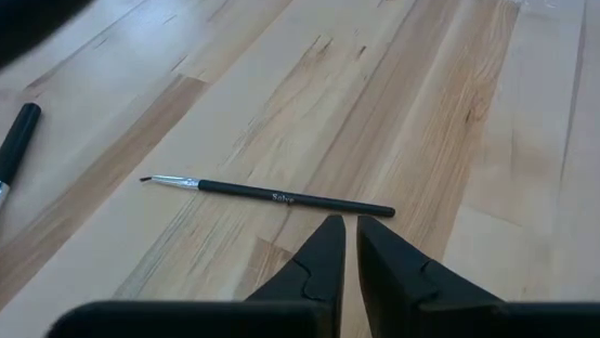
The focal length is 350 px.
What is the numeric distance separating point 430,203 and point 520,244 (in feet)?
0.146

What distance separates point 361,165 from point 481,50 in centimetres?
13.4

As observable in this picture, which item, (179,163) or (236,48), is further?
(236,48)

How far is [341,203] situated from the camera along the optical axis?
0.586 feet

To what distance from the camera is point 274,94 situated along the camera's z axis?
235mm

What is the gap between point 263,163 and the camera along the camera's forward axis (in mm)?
202

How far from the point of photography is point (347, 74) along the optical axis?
0.241 meters

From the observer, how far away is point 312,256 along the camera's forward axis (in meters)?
0.076

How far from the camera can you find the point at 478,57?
0.237m

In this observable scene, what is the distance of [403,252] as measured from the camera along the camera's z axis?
77 millimetres

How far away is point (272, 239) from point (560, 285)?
0.131 meters

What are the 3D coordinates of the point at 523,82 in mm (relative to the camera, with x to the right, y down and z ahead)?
(145, -56, 219)

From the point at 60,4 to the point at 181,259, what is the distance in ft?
0.998

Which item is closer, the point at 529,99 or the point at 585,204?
the point at 585,204

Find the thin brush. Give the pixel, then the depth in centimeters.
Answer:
(274,196), 18.6 centimeters

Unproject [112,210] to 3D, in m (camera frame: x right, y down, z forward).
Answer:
(-0.101, 0.022, 0.193)

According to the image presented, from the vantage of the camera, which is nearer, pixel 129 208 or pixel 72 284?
pixel 72 284

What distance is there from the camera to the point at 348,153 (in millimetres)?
200
